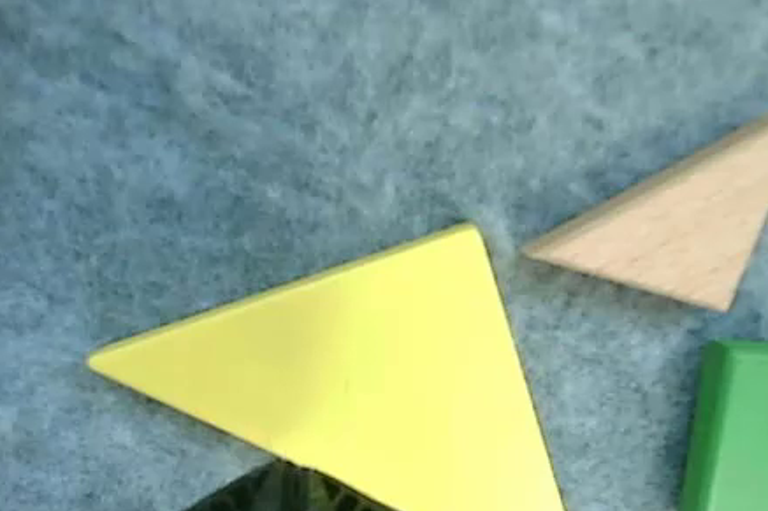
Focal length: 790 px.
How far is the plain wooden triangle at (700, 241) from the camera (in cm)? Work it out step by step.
Actual span ≈ 2.4 cm
Edge pixels: (662, 171), (732, 299)
Span in pixels = √((732 − 662)² + (299 − 171)²) = 146 px
Distance from the camera = focal length × actual span ÷ span in pixels = 790 × 2.4 ÷ 146 = 13.0 cm
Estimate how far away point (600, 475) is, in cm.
14.5
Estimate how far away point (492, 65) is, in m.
0.128
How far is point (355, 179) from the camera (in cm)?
13.2
